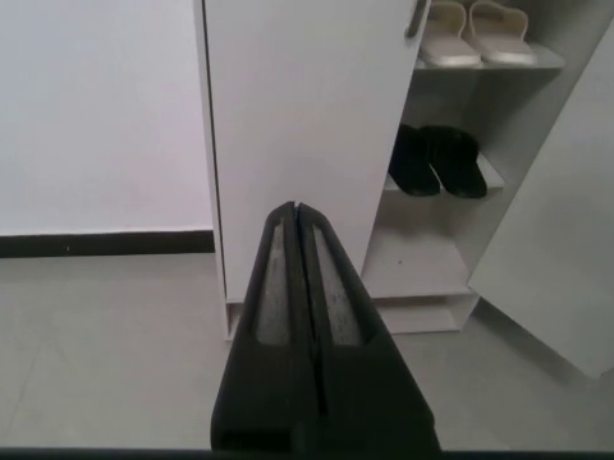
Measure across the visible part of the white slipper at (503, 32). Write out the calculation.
True span ≈ 7.4 cm
Edges: (468, 29), (525, 35)
Span in pixels = √((525 − 468)² + (35 − 29)²) = 57 px
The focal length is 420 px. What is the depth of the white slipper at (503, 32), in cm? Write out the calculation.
Depth = focal length × true span / span in pixels = 420 × 7.4 / 57 = 54.5 cm
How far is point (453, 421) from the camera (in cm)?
72.1
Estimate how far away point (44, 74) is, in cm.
69.4
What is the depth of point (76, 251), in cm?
93.9
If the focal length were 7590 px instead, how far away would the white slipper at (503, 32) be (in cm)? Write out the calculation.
Depth = focal length × true span / span in pixels = 7590 × 7.4 / 57 = 985.4 cm
